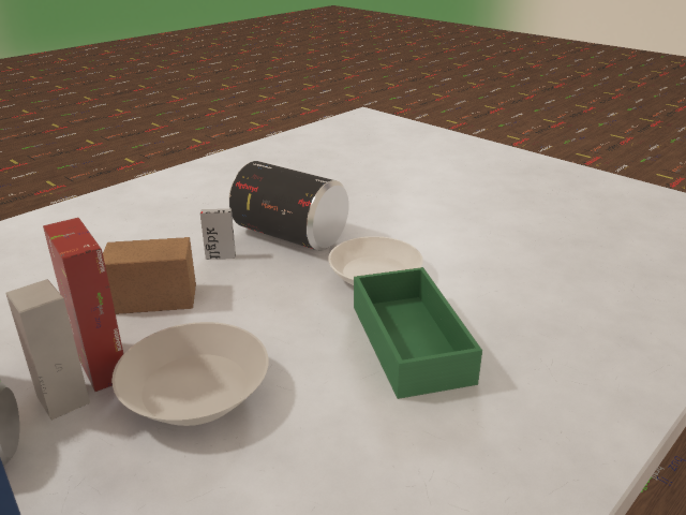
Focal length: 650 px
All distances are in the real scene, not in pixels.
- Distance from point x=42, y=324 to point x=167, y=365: 10.6 centimeters
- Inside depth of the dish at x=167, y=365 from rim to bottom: 1.9 centimeters
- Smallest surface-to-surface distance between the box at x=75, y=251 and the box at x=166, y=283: 4.0 centimeters
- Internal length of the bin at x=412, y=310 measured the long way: 11.8 centimeters
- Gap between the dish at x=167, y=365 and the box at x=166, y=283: 5.9 centimeters
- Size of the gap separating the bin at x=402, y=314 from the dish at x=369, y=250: 0.5 centimeters
